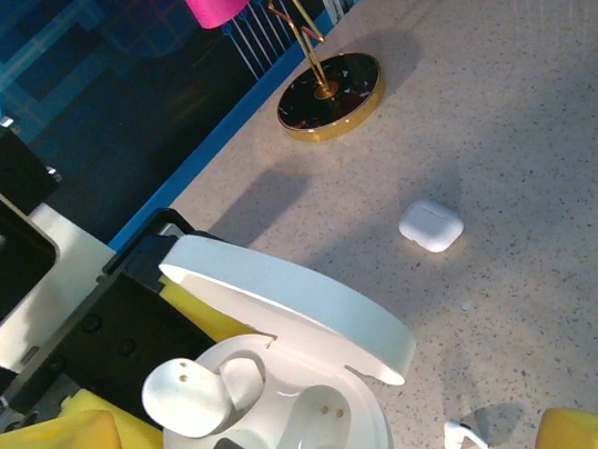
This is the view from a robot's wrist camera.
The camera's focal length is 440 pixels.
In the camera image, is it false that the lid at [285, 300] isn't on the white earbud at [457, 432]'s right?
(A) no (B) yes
(A) no
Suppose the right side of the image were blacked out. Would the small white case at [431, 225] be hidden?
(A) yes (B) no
(A) yes
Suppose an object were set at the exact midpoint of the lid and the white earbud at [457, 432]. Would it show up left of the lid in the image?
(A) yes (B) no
(B) no
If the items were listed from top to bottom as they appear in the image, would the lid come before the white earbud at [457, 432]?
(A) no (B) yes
(B) yes
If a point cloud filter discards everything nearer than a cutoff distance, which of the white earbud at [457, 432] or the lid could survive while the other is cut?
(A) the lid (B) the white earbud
(B) the white earbud
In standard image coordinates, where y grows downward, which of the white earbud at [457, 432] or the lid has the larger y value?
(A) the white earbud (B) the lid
(A) the white earbud
